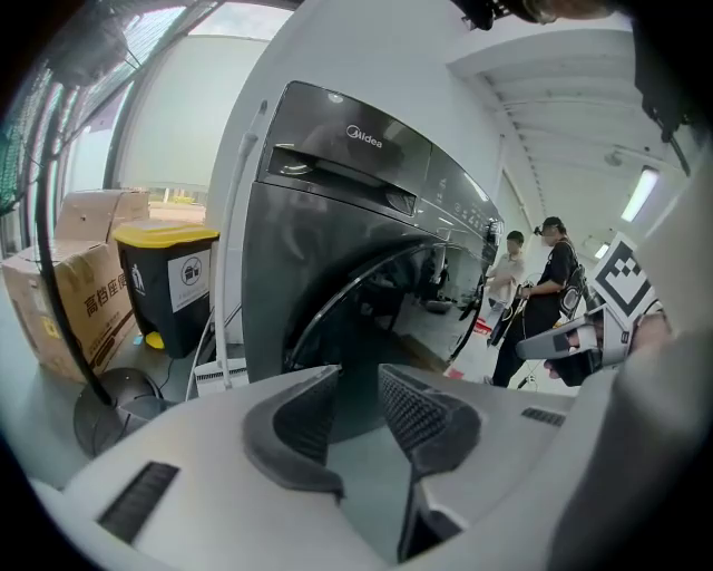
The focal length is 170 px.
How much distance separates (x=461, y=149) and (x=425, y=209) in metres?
1.542

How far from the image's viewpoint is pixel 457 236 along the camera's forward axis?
27.1cm

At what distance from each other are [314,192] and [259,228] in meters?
0.072

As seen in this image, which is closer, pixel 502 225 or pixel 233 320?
pixel 502 225

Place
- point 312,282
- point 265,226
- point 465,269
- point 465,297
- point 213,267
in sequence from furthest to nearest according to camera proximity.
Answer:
point 213,267, point 465,297, point 465,269, point 312,282, point 265,226

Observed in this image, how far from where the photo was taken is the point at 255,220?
0.156m

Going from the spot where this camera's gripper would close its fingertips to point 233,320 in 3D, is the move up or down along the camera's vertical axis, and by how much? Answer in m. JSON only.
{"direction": "down", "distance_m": 0.113}

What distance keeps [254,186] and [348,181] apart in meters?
0.103

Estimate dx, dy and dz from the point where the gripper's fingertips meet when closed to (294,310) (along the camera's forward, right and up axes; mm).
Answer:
(99, -91, 19)

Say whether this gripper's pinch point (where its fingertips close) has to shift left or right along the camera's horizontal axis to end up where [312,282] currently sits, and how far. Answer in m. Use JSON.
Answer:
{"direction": "left", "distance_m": 0.065}

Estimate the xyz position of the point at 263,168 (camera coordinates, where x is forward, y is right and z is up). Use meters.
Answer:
(0.139, -0.097, 0.119)

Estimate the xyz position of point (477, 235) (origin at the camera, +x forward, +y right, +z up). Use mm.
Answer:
(303, 251, 102)

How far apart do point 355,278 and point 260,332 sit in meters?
0.147

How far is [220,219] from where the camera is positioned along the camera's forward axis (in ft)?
2.049

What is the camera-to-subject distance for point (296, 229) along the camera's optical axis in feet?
0.573

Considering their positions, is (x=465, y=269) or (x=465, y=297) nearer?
(x=465, y=269)

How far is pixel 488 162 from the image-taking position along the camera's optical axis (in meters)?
1.259

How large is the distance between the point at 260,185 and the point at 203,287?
0.774 m

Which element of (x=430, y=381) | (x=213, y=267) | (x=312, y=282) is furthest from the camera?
(x=213, y=267)

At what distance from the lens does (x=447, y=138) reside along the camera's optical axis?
37.88 inches

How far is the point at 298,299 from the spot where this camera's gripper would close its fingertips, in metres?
0.131

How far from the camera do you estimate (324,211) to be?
0.178 m

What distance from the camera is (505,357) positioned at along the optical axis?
1.037m

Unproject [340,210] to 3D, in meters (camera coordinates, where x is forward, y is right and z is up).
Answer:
(0.183, -0.020, 0.085)

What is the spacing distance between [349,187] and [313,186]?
4.1cm

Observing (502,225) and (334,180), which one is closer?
(334,180)

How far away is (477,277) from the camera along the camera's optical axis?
36.2 centimetres
